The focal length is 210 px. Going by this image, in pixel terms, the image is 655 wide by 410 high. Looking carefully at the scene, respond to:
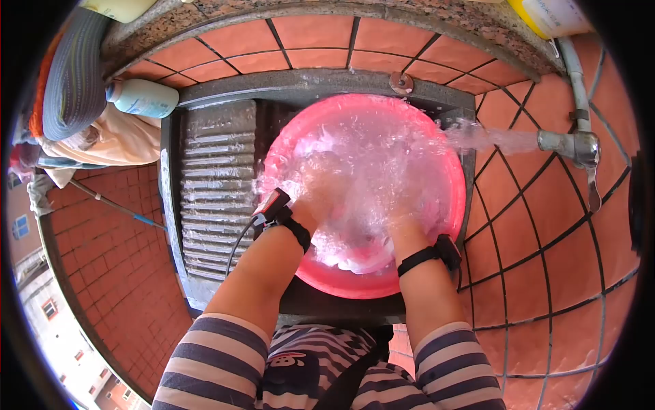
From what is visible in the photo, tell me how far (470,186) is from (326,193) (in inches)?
12.36

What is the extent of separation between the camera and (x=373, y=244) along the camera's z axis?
436mm

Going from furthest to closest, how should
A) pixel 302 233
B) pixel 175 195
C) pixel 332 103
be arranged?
pixel 175 195 → pixel 332 103 → pixel 302 233

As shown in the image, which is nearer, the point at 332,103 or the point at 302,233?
the point at 302,233

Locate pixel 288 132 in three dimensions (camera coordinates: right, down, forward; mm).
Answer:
(-72, -139, 385)

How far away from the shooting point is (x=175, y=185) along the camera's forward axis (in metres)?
0.397

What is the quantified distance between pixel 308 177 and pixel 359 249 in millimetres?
185

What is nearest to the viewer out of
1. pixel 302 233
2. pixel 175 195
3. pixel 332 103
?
pixel 302 233

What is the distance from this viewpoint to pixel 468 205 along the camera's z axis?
1.259 feet

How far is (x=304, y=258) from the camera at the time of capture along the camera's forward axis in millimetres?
493

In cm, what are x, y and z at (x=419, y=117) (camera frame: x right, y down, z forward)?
(18.1, -16.7, 35.0)

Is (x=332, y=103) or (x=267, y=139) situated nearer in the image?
(x=332, y=103)

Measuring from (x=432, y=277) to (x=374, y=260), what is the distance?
15.0 centimetres

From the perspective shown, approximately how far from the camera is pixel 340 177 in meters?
0.400

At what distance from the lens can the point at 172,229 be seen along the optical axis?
1.314 ft

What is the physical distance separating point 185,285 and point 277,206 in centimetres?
38.7

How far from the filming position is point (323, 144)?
1.283ft

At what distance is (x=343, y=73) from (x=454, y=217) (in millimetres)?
368

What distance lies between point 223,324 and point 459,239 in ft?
1.573

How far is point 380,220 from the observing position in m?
0.398

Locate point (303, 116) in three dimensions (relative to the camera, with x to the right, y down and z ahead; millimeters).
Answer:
(-43, -169, 375)

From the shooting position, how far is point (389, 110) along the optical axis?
1.155 feet
